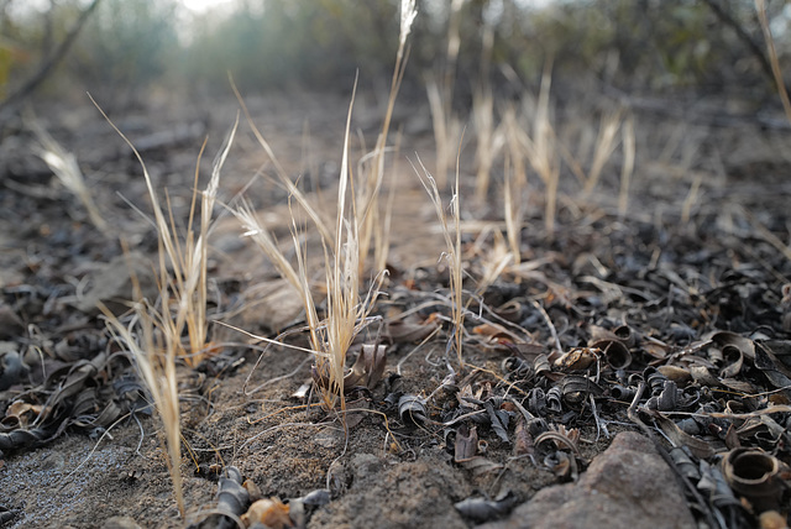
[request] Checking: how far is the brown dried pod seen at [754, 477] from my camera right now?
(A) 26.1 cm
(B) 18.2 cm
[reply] A
